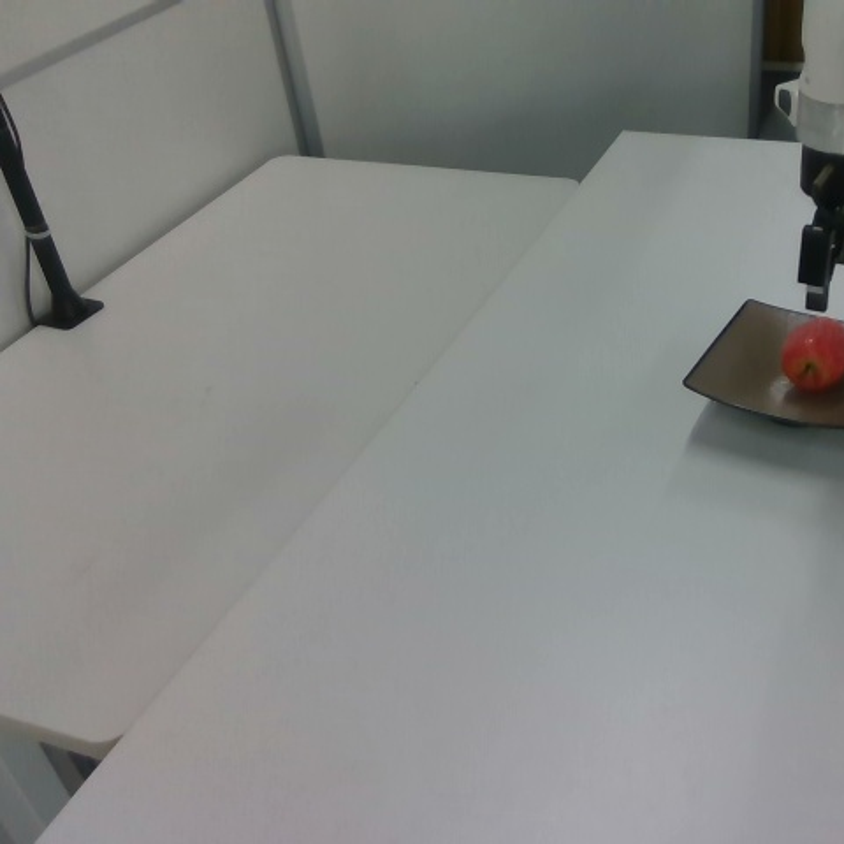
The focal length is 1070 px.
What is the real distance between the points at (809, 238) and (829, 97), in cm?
13.1
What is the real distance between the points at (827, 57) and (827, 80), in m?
0.022
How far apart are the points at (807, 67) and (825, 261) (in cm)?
17.7
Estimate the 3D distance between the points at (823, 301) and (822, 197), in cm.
10.9
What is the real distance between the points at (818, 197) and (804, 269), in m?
0.069
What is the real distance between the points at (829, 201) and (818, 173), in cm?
2.9
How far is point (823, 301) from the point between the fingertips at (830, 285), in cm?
5.1
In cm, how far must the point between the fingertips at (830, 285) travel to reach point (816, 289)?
5.9
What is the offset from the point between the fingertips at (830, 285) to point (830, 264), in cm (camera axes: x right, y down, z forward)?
-1.8, -1.1, -7.1
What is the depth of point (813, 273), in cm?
104.2
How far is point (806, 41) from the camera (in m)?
0.934
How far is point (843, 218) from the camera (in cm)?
104.1
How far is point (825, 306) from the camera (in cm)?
107.6
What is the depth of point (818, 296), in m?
1.063
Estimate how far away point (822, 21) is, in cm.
90.8
